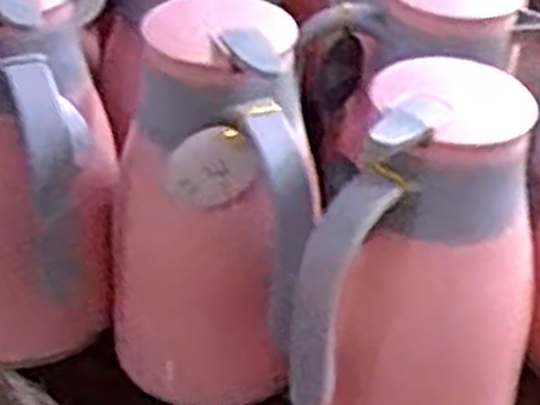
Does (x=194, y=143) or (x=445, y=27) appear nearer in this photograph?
(x=194, y=143)

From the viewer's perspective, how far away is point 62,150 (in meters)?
0.635

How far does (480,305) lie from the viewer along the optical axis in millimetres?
553

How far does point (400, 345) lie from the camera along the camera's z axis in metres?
0.568

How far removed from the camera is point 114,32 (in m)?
0.736

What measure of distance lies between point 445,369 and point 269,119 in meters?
0.180

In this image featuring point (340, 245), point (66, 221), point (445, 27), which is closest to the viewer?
point (340, 245)

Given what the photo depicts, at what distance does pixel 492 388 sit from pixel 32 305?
0.383m

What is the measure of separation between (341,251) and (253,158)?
8.7cm

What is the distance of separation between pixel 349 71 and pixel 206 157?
169 mm

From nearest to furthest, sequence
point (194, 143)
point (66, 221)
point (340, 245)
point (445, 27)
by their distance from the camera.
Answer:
1. point (340, 245)
2. point (194, 143)
3. point (445, 27)
4. point (66, 221)

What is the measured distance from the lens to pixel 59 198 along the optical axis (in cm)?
67.9

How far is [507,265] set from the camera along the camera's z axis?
53.7 cm

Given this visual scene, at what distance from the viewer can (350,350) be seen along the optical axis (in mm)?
570

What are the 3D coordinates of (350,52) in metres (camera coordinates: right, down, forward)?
(0.055, -0.103, 0.672)

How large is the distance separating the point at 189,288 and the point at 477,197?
0.294m

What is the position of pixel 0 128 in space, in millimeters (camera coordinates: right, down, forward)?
(-173, -48, 649)

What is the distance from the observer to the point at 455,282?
54.2 cm

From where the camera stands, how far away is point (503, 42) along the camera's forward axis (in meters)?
0.635

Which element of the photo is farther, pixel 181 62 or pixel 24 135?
pixel 24 135

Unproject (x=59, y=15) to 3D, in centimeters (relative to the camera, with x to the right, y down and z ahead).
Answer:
(-12.7, -11.3, 60.4)

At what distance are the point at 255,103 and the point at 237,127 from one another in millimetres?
17
